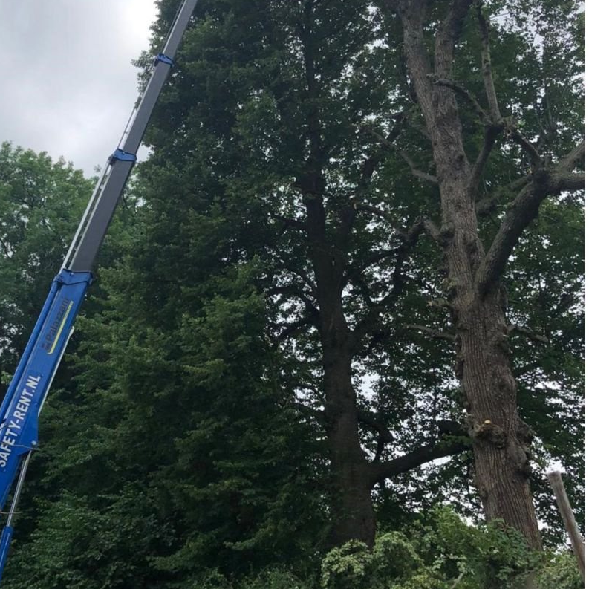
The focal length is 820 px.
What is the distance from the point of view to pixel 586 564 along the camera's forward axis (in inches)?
77.3

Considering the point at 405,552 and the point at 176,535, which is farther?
the point at 176,535

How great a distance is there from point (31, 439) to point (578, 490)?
22.1 ft

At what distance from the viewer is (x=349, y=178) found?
13545 millimetres

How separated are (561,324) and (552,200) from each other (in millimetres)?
1773

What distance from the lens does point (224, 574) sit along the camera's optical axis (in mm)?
10290

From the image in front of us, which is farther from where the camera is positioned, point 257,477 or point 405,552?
point 257,477

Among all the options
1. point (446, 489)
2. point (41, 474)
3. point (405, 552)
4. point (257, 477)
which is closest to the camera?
point (405, 552)

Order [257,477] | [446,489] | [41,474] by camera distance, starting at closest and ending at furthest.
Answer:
[257,477] → [446,489] → [41,474]

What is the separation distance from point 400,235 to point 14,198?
557 inches

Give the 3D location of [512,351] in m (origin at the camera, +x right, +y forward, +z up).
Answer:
(3.01, 11.28, -0.79)

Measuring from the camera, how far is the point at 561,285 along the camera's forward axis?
1162 cm

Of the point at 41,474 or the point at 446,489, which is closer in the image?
the point at 446,489

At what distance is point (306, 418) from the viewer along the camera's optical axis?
11603mm

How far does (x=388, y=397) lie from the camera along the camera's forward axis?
511 inches

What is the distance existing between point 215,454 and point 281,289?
332cm

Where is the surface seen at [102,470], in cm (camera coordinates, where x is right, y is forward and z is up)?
(-292, 1281, -267)

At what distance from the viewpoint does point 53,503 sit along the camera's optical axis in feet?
44.2

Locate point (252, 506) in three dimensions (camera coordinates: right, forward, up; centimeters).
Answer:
(-51, 1009, -257)

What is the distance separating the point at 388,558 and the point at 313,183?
7.74 m

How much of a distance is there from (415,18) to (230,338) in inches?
180

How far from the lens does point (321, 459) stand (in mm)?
11546

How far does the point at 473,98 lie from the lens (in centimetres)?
717
